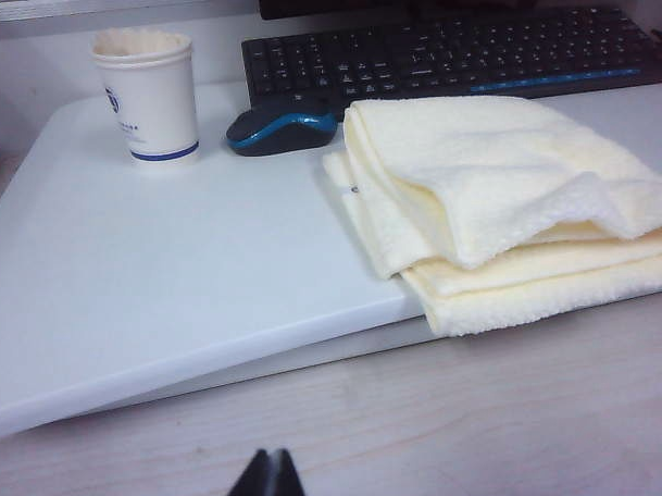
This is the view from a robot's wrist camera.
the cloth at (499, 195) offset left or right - right: 10.1 cm
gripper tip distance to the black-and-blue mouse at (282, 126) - 34.0 cm
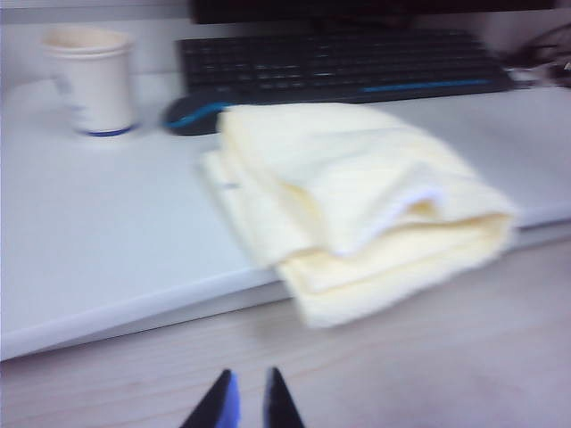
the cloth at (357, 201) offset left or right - right: 4.8 cm
